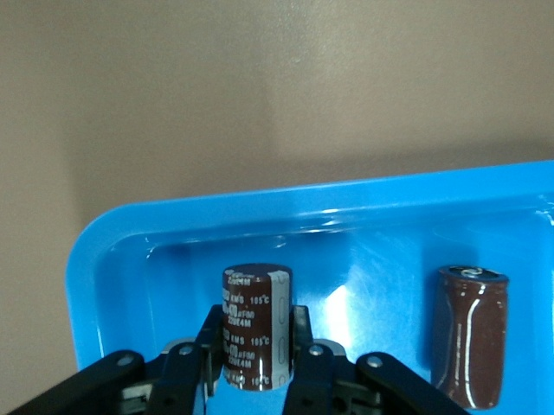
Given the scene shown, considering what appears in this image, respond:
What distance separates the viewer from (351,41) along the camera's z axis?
0.550 ft

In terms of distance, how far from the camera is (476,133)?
0.563 feet

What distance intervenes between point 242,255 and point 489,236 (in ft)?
0.42

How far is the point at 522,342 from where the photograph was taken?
0.18 metres

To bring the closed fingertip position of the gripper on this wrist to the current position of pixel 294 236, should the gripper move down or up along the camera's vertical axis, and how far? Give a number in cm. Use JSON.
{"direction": "up", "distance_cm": 4.9}

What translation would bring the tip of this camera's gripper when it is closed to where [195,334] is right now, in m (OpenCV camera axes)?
(-0.035, 0.003, 0.014)

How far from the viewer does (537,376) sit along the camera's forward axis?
18.1 cm

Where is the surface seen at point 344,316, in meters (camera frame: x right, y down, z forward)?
(0.035, 0.056, 0.178)

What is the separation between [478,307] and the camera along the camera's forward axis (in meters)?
0.15

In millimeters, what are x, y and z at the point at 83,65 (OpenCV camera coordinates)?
(-99, -74, 168)

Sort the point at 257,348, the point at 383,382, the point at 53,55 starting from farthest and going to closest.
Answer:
the point at 53,55 > the point at 257,348 > the point at 383,382

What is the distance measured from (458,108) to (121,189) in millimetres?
179

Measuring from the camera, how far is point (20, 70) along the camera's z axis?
16.9 cm

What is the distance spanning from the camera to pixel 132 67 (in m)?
0.17

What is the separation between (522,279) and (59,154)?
251mm

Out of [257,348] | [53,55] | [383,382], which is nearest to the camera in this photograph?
[383,382]

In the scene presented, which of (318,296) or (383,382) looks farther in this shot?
(318,296)

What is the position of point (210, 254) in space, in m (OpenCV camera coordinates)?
(-0.036, 0.023, 0.174)

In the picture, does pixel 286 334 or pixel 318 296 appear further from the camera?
pixel 318 296

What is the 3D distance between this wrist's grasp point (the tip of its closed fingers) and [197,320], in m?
0.04

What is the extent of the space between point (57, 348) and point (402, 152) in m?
0.21

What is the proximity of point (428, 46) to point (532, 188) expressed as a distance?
0.277ft

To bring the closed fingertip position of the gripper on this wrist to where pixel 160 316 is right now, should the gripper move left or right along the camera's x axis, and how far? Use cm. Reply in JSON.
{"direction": "left", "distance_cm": 5.3}

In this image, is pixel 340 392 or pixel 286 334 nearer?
pixel 340 392

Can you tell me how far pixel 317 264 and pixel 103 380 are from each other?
0.350ft

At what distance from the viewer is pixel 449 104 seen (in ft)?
0.56

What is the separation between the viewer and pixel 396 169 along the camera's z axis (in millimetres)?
173
